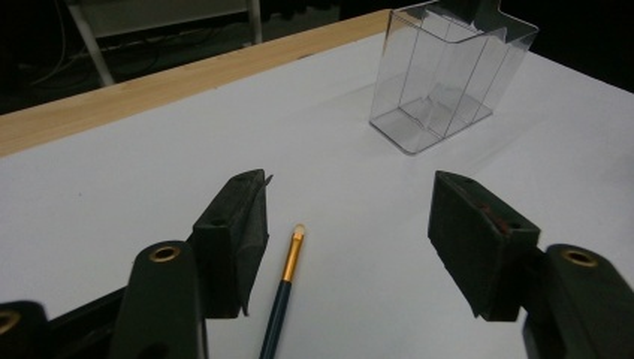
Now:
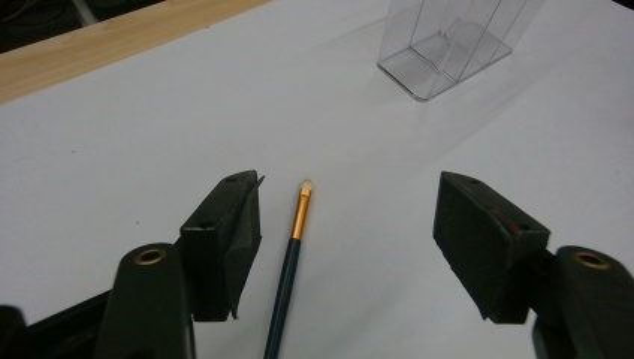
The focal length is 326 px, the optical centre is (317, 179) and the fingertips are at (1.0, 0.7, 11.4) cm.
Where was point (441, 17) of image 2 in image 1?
[425, 82]
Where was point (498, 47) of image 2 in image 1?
[479, 108]
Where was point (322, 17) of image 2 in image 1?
[319, 81]
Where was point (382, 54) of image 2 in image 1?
[373, 113]
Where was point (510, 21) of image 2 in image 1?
[487, 86]
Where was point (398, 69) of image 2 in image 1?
[388, 126]
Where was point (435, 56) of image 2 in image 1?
[421, 115]
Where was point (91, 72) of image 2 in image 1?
[106, 124]
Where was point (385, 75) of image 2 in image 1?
[376, 132]
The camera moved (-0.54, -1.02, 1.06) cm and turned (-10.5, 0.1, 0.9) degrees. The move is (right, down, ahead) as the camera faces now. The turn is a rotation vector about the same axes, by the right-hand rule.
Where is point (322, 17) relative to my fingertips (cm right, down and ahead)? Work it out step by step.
Match in image 1: (319, 81)
Lens distortion: small
With the camera's turn undone = (319, 81) rotated by (10.5, -0.1, -0.9) degrees = (316, 11)
Disparity in x = 316 - 322 = -6 px, too small to triangulate
Depth ≈ 32.3 cm
Right of the camera = (x - centre x) · depth / focal length = (322 - 317) · 32.3 / 326 = 0.5 cm
Down from the camera = (y - centre y) · depth / focal length = (17 - 179) · 32.3 / 326 = -16.1 cm
From the fingertips = (right, down, depth) - fingertips = (0.5, -16.1, 32.3) - (1.0, 0.7, 11.4) = (-0.5, -16.8, 20.9) cm
Between the fingers? no
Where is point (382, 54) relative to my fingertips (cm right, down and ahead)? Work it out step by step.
Match in image 1: (373, 113)
Lens distortion: small
With the camera's turn undone = (373, 113) rotated by (10.5, -0.1, -0.9) degrees = (374, 47)
Disparity in x = 374 - 382 = -8 px, too small to triangulate
Depth ≈ 27.4 cm
Right of the camera = (x - centre x) · depth / focal length = (382 - 317) · 27.4 / 326 = 5.5 cm
Down from the camera = (y - centre y) · depth / focal length = (54 - 179) · 27.4 / 326 = -10.5 cm
From the fingertips = (right, down, depth) - fingertips = (5.5, -10.5, 27.4) - (1.0, 0.7, 11.4) = (4.5, -11.2, 16.0) cm
Between the fingers? no
